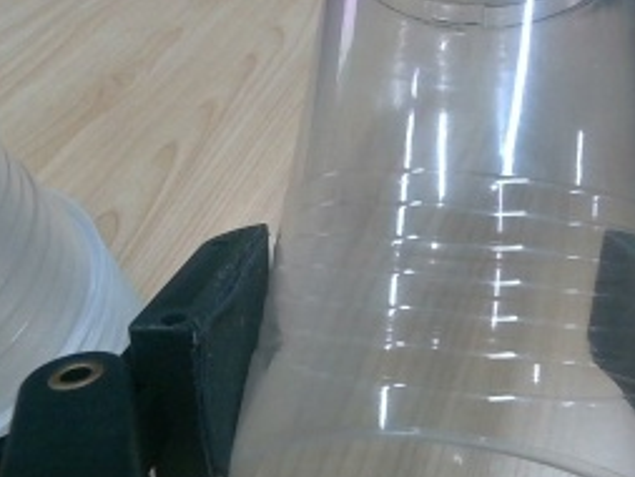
(1) distance pixel (66, 284) and pixel (214, 365)
(Unit: inches)
Solution: 2.0
(2) What's the depth of pixel (171, 428) in this frame? (Unit: inches)
Solution: 3.0
(3) Tell me the distance from the camera to pixel (214, 365). (Unit: inches)
Solution: 3.1
(4) How far is pixel (237, 84) from me, looking through this camera? (Unit: inches)
Solution: 12.5
(5) How much further from the lens than pixel (66, 284) is pixel (89, 8)? (Unit: inches)
Solution: 10.6
(6) Now find how far pixel (237, 84) is from pixel (214, 370). (Unit: inches)
Solution: 10.4
(7) Checking: how far is pixel (214, 370) from my camera right now? (Unit: inches)
Solution: 3.1
